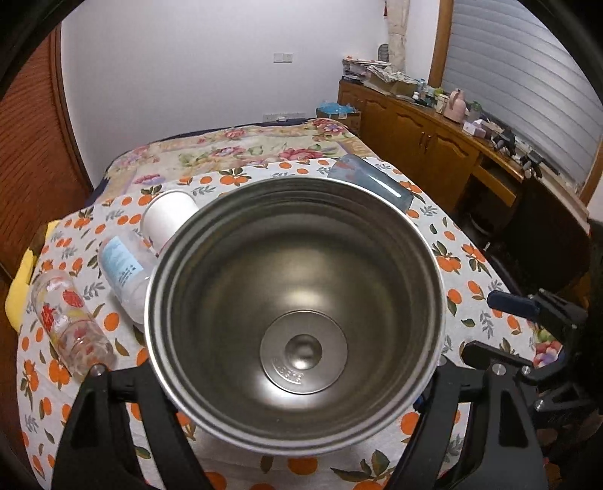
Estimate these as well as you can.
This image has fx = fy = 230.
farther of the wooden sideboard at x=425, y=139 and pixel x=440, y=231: the wooden sideboard at x=425, y=139
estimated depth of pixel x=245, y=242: 11.5 centimetres
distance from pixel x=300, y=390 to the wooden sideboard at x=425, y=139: 158.0 centimetres
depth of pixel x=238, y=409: 7.6 centimetres
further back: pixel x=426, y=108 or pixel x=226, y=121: pixel x=226, y=121
